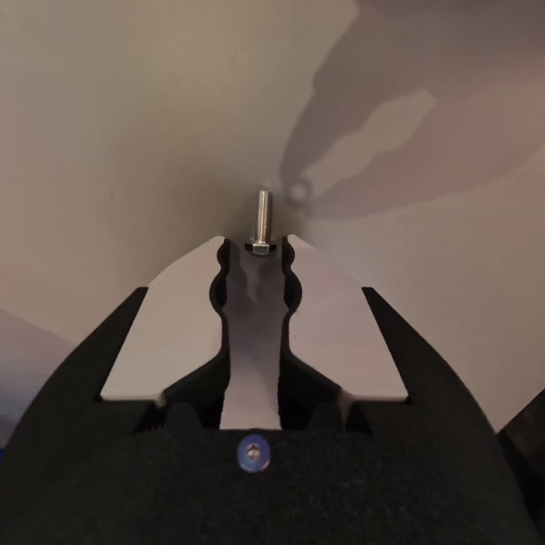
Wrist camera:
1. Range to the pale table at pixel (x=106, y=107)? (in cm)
12 cm.
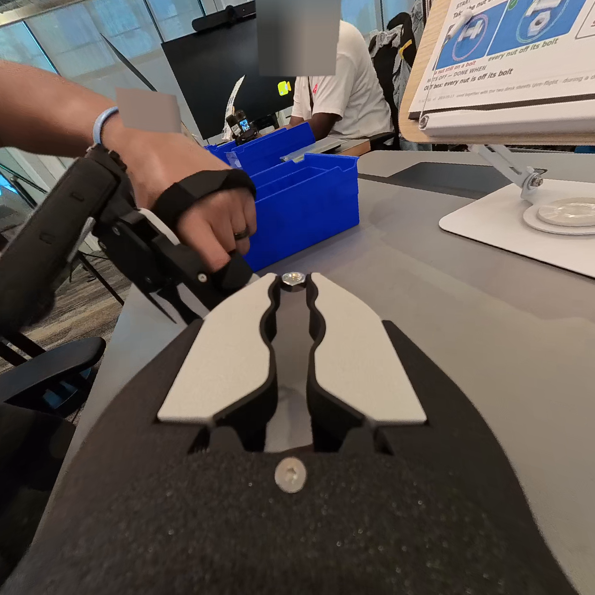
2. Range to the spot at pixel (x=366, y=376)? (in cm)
7 cm.
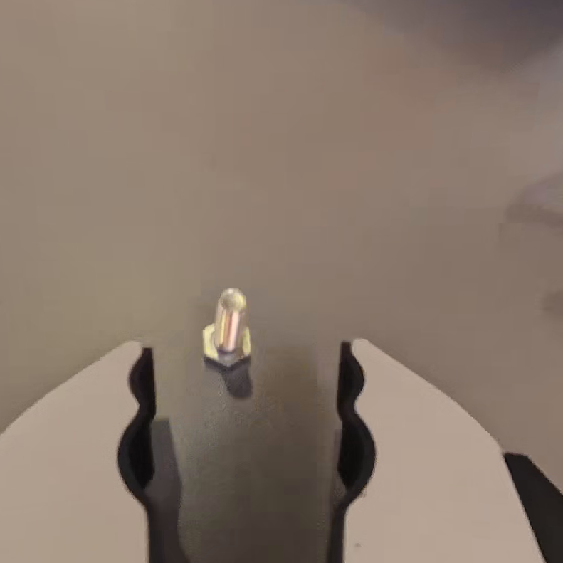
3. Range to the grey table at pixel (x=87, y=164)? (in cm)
20 cm.
